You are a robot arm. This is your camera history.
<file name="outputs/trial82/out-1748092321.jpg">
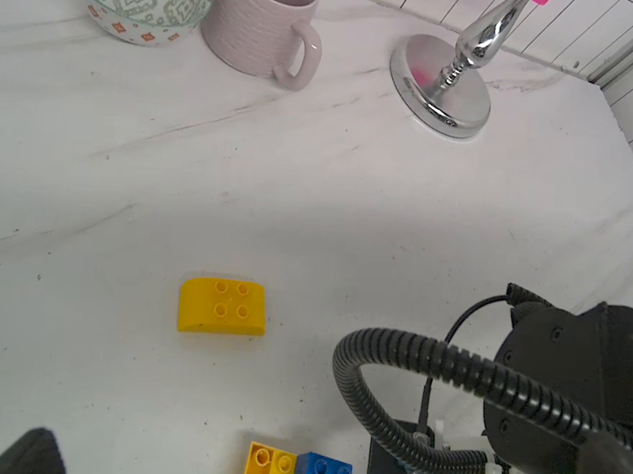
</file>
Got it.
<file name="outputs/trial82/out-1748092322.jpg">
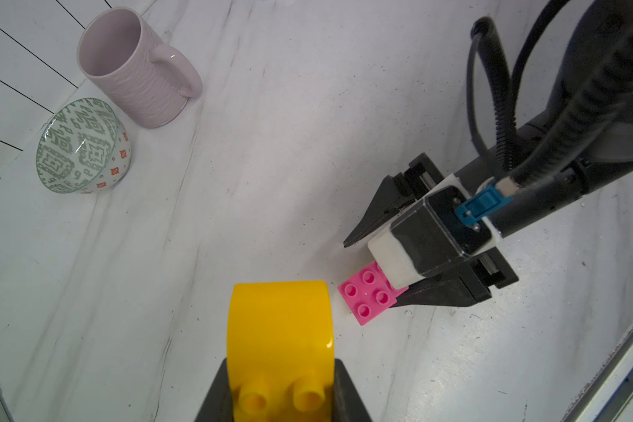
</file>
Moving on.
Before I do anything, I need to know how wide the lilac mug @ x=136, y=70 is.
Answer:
8.7 cm.
